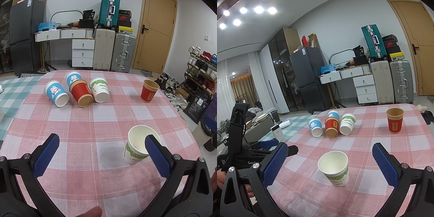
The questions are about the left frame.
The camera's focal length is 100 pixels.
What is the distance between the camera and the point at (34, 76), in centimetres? 66.3 centimetres
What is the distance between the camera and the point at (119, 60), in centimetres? 159.6 centimetres
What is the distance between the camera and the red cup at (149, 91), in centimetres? 40.5 centimetres
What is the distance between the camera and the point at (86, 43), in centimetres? 134.3 centimetres
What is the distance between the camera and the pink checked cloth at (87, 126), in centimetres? 30.3 centimetres
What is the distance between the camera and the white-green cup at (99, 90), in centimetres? 36.7 centimetres
